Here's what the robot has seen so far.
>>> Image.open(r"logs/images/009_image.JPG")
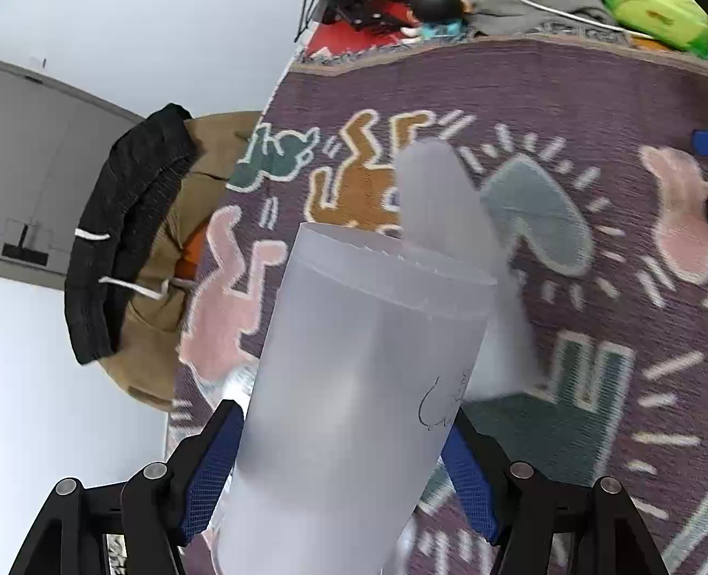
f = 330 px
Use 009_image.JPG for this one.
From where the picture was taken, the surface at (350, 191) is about 327 mm away.
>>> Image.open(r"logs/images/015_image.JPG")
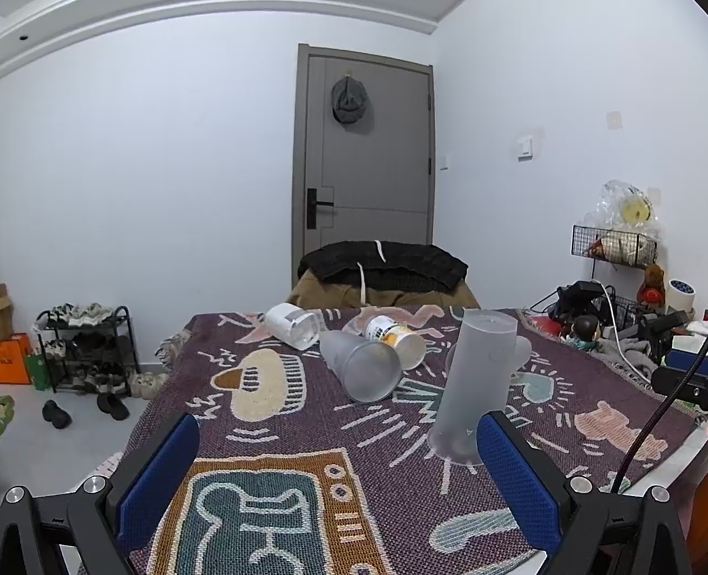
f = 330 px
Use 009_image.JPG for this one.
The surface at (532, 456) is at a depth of 187 mm.
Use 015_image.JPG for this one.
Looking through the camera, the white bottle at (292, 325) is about 574 mm away.
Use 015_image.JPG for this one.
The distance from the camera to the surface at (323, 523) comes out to 225 mm.
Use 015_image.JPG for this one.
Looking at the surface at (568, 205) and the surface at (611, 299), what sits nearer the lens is the surface at (611, 299).
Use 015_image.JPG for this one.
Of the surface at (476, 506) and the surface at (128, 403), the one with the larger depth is the surface at (128, 403).
